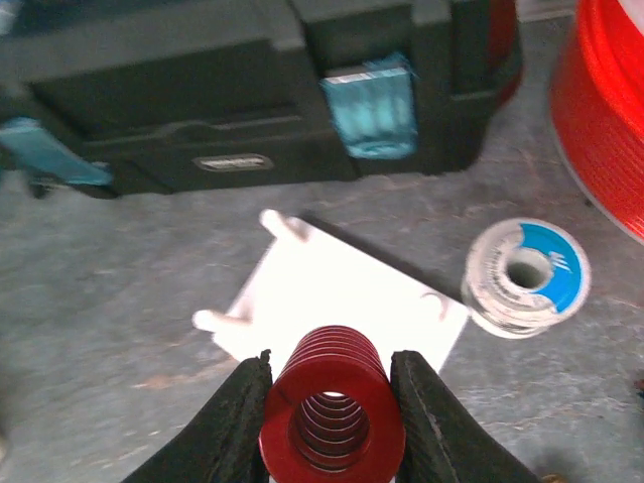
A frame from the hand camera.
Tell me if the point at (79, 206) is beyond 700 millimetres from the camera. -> no
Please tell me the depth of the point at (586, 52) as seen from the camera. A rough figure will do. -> 236 millimetres
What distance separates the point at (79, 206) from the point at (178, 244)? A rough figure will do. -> 143 millimetres
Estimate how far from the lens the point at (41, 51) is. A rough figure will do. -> 208 millimetres
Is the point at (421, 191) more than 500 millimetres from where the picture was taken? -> no
